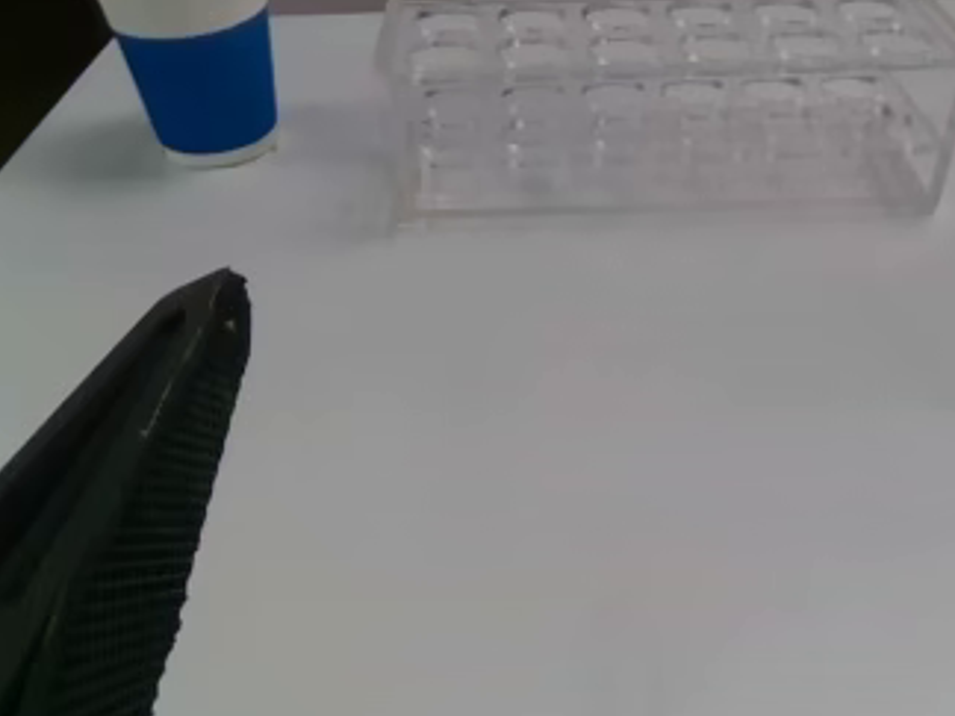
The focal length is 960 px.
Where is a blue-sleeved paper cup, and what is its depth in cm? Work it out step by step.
Location: (190, 25)
Opposite edges: (125, 57), (269, 45)
Apparent span = √((269 − 125)² + (57 − 45)²) = 144 px
True span ≈ 6.3 cm
Distance from the camera = focal length × true span ÷ apparent span = 960 × 6.3 ÷ 144 = 42.0 cm
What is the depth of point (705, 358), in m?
0.35
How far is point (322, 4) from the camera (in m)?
1.25
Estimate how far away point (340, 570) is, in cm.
28.1
